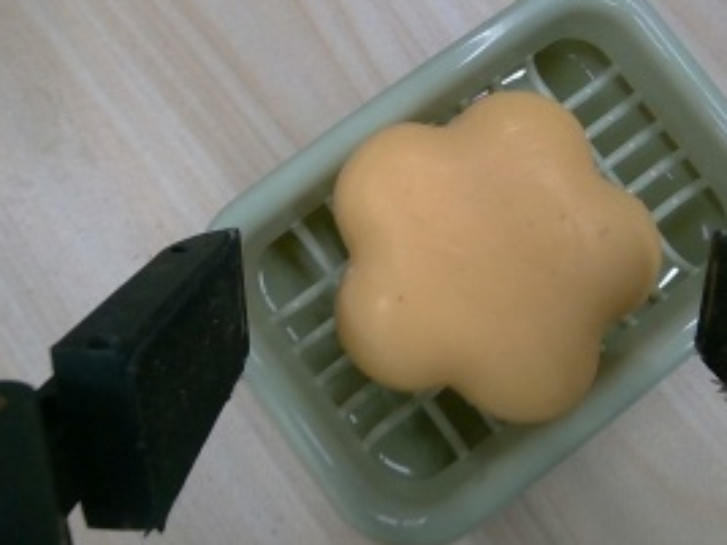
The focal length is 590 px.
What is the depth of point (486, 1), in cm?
16.7
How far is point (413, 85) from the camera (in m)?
0.132
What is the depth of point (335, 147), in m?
0.128
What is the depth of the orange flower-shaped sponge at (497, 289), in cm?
11.0
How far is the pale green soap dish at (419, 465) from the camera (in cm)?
12.8
